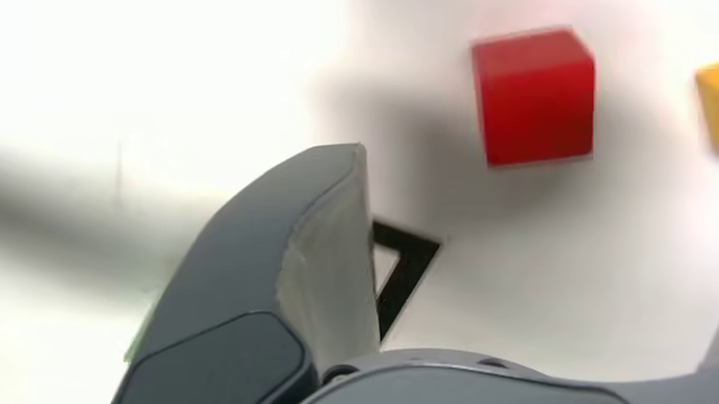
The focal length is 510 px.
1. If someone who confuses left with right were asked to point at the object on the right here, which would they point at, the thin black strip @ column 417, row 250 or the red cube @ column 536, row 76?
Options: the red cube | the thin black strip
the thin black strip
2. Going from the bottom of the image toward the top, which do you get to later: the red cube @ column 536, row 76 or the thin black strip?
Options: the red cube | the thin black strip
the red cube
3. Does nudging the red cube @ column 536, row 76 on its left side, as the camera sees it, move it farther or closer, relative to the thin black strip?
Options: farther | closer
farther
4. If the photo were read like a map with north at the top, which of the red cube @ column 536, row 76 or the thin black strip would be further north?
Options: the red cube | the thin black strip
the red cube
5. Would it be incorrect to say the thin black strip sits farther from the lens than the red cube @ column 536, row 76?
Options: no | yes
no
